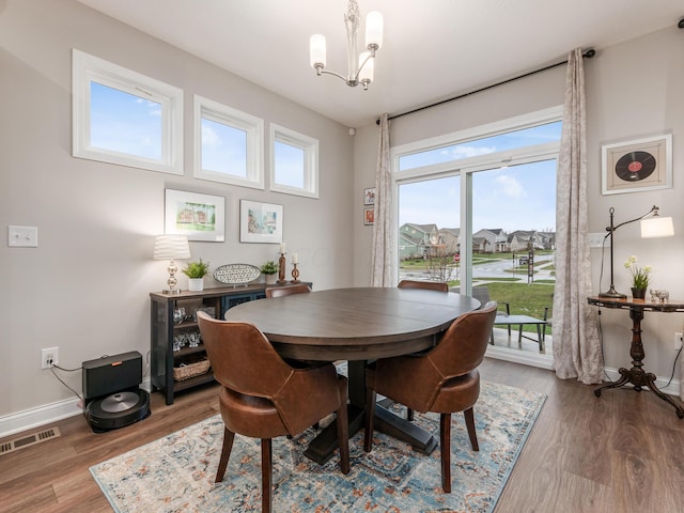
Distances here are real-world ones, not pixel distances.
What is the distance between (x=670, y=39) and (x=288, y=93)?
11.0 feet

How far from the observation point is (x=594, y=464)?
1654 mm

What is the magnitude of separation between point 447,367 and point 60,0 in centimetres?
336

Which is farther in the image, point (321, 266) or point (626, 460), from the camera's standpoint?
point (321, 266)

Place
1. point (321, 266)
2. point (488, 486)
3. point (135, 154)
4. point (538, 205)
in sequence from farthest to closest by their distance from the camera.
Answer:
point (321, 266), point (538, 205), point (135, 154), point (488, 486)

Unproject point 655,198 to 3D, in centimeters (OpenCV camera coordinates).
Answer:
(253, -47, 257)

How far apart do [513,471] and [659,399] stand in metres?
1.71

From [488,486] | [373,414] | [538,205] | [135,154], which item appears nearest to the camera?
[488,486]

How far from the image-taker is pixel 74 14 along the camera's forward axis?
2230 mm

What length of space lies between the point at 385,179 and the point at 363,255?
42.9 inches

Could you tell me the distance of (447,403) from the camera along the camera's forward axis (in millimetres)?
1447

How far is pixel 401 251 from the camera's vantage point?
4.29 metres

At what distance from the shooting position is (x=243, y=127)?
3.36 m

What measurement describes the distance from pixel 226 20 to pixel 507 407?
3.54m

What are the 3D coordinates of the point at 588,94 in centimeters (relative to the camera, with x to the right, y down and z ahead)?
(220, -144, 284)

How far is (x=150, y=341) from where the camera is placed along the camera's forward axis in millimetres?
2607

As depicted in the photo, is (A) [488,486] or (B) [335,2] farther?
(B) [335,2]

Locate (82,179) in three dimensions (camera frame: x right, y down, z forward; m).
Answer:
(-1.85, -0.55, 2.27)

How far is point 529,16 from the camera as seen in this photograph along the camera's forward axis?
2.38 meters

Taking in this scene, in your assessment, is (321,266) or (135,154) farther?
(321,266)

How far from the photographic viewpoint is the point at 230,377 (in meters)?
1.28

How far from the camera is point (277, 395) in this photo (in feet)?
4.10

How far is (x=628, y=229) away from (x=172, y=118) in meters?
4.02
